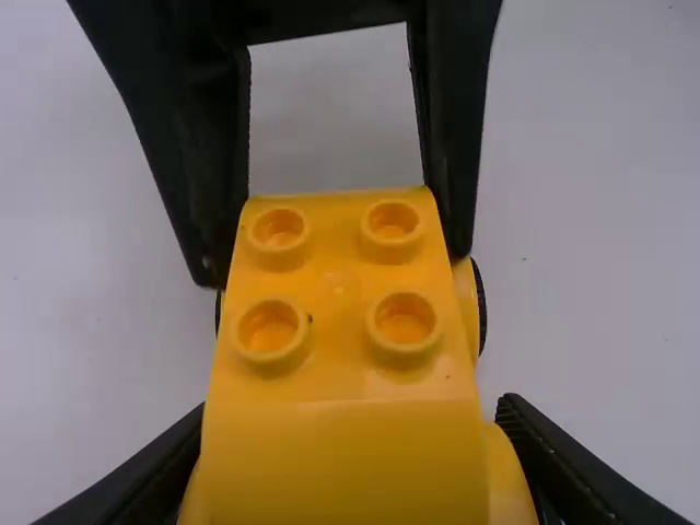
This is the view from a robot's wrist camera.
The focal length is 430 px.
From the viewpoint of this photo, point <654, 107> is 18.4 cm away.
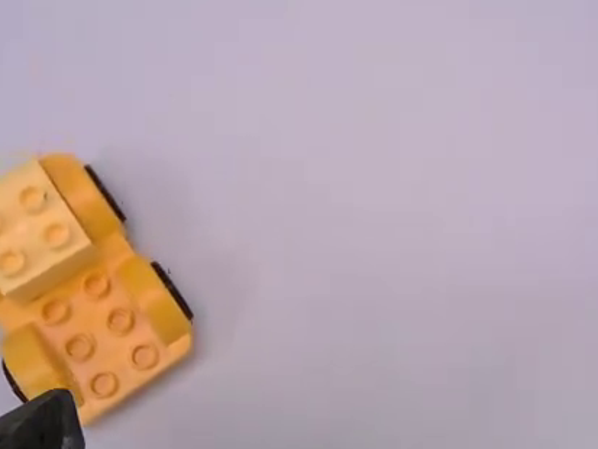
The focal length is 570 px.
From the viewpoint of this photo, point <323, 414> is 22.9 cm away.
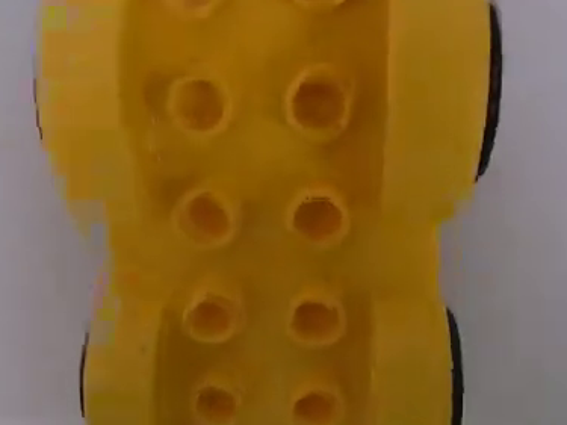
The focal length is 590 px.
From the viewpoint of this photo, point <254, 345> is 8.7 cm away.
